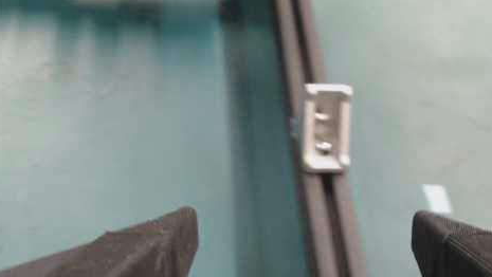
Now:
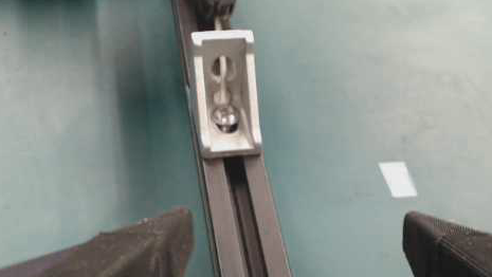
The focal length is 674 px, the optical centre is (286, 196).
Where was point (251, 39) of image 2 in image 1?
[349, 92]
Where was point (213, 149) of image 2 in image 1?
[314, 167]
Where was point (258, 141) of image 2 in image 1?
[346, 163]
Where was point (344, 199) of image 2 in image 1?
[397, 210]
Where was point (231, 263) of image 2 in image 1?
[326, 246]
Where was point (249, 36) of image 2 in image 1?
[348, 90]
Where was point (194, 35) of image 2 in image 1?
[308, 85]
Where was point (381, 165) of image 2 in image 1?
[425, 187]
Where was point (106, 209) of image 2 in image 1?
[226, 202]
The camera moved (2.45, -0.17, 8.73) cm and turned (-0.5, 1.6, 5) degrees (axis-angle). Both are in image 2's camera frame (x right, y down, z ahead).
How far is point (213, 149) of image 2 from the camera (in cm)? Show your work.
In image 1: (314, 167)
Lens distortion: small
With the camera's turn undone = (314, 167) rotated by (0.5, -1.6, -5) degrees = (292, 160)
Parallax in x = 292 − 213 = 79 px
Pixels from centre = 292 − 286 = 6 px
Depth = (focal length × move right − pixels from centre × move ahead) / parallax = (674 × 2.45 − 6 × 8.73) / 79 = (1651.3 − 52.38) / 79 = 1598.92 / 79 = 20.2 cm
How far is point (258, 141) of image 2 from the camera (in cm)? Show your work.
In image 1: (346, 163)
Lens distortion: small
With the camera's turn undone = (346, 163) rotated by (0.5, -1.6, -5) degrees = (324, 153)
Parallax in x = 324 − 258 = 66 px
Pixels from centre = 324 − 286 = 38 px
Depth = (focal length × move right − pixels from centre × move ahead) / parallax = (674 × 2.45 − 38 × 8.73) / 66 = (1651.3 − 331.74) / 66 = 1319.56 / 66 = 20.0 cm
